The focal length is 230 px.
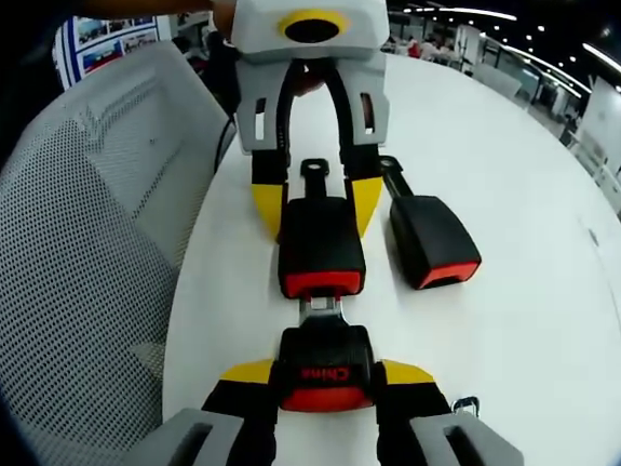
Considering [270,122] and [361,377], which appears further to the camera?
[270,122]

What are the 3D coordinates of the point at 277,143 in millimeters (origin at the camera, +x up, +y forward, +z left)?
(59, 141, 22)

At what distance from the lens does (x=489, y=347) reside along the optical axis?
0.114 m

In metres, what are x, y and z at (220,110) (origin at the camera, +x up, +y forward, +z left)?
(0.186, 0.294, 0.135)

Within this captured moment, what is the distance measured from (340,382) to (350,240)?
84 millimetres

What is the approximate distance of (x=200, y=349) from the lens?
0.416ft

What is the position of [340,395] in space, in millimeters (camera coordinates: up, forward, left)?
(-77, 89, -14)

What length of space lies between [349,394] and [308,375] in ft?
0.073

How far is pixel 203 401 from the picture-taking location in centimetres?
10.5

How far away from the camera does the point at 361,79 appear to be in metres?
0.122

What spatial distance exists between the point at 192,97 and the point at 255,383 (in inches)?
13.04

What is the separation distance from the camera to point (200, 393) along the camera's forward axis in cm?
10.8

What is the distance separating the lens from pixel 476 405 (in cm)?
8.3

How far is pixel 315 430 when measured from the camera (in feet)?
0.313

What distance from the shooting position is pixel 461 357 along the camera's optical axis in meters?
0.114

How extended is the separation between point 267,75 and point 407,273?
16.4 centimetres

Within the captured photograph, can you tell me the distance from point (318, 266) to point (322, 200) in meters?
0.059

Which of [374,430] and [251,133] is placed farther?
[251,133]

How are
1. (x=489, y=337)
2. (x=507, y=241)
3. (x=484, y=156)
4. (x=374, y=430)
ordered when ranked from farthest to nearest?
(x=484, y=156), (x=507, y=241), (x=489, y=337), (x=374, y=430)

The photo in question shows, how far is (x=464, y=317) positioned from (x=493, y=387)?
6.2 centimetres

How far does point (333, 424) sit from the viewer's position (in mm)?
98

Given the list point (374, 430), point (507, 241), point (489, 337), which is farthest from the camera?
point (507, 241)
